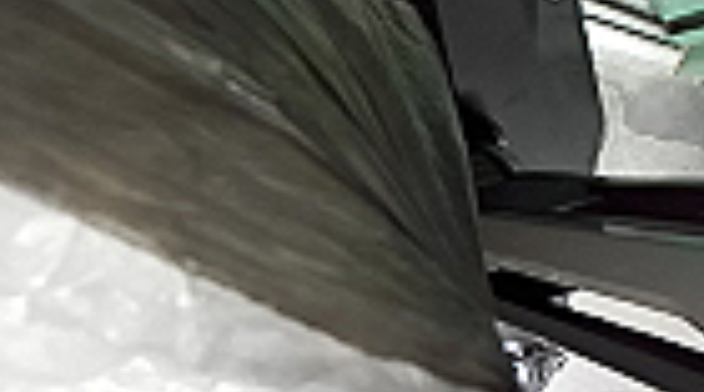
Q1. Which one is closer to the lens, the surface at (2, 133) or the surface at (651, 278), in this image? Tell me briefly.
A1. Should be the surface at (2, 133).

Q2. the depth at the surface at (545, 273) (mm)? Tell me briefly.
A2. 232 mm from the camera.

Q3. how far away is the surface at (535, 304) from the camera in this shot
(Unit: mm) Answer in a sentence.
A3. I'd estimate 256 mm.

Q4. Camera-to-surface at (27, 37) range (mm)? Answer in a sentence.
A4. The surface at (27, 37) sits about 103 mm away.

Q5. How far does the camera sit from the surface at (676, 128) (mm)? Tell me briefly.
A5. Depth: 1296 mm.

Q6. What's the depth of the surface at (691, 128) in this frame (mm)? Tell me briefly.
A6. Roughly 1271 mm from the viewpoint.

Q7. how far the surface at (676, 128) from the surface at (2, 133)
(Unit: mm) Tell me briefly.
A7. Roughly 1568 mm in a straight line.

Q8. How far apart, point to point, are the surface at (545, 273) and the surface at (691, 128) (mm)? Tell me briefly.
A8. Best guess: 1359 mm.

